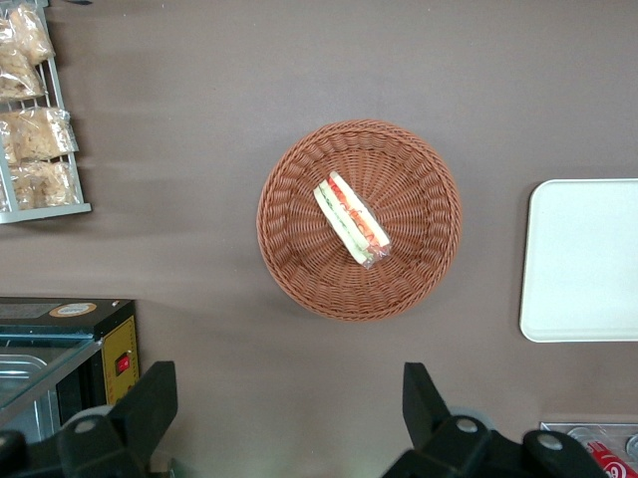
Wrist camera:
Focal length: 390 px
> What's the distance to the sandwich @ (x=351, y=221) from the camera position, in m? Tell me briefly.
0.513 m, roughly.
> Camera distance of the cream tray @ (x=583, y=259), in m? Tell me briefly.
Its depth is about 0.616 m.
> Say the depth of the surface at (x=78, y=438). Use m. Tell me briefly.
0.100 m, roughly.
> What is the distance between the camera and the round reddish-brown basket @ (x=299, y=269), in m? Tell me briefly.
Looks like 0.605 m.
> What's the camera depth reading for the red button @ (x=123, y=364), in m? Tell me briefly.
Roughly 0.593 m from the viewpoint.
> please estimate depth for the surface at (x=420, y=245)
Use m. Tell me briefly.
Looks like 0.601 m.
